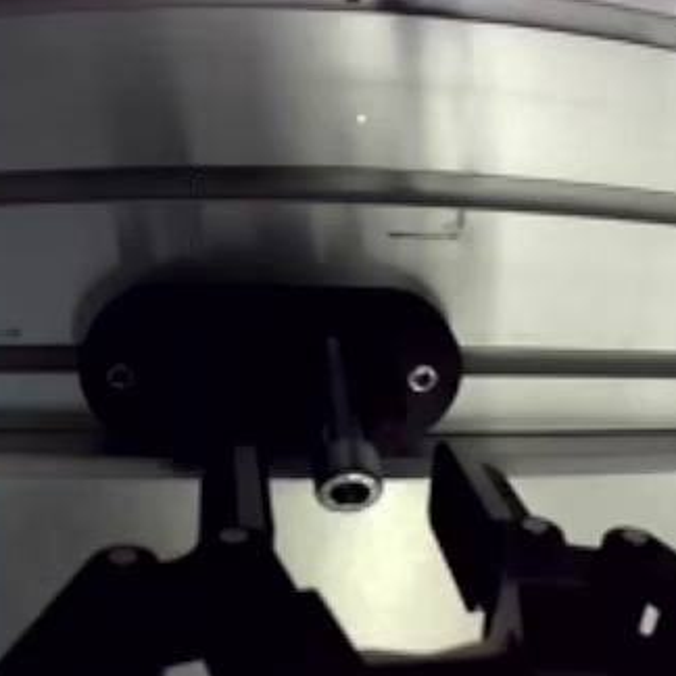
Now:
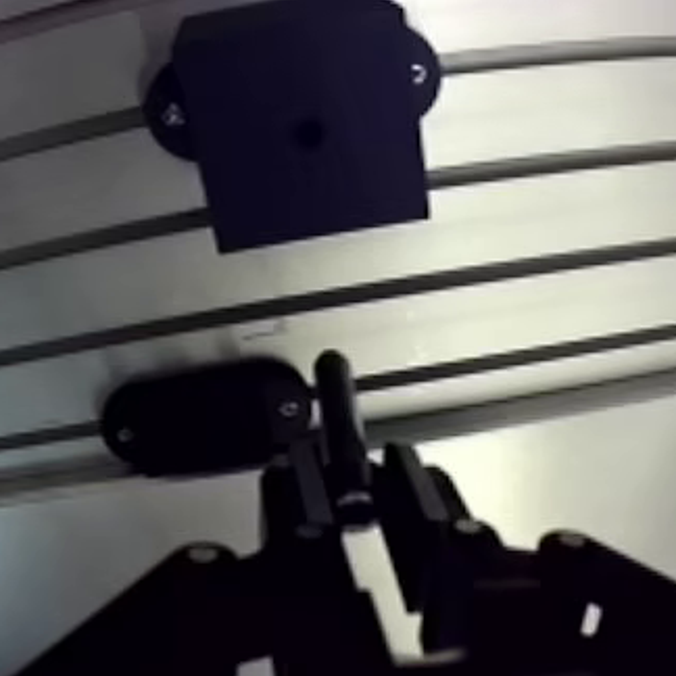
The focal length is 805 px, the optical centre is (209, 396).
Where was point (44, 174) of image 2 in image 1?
out of view
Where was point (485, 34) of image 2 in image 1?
out of view
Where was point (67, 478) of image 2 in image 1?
[9, 444]
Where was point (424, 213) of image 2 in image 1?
out of view
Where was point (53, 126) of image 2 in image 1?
out of view
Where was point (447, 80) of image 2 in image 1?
out of view
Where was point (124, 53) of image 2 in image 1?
out of view
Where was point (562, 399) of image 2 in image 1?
out of view
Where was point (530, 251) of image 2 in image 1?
out of view
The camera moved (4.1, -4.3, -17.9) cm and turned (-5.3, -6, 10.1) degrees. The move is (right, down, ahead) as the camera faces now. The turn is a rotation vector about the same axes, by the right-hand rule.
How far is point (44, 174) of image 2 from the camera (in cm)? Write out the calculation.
Match in image 1: out of view, so can't triangulate
Depth ≈ 32.7 cm
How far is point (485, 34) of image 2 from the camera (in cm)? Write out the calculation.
Match in image 1: out of view, so can't triangulate
Depth ≈ 28.6 cm
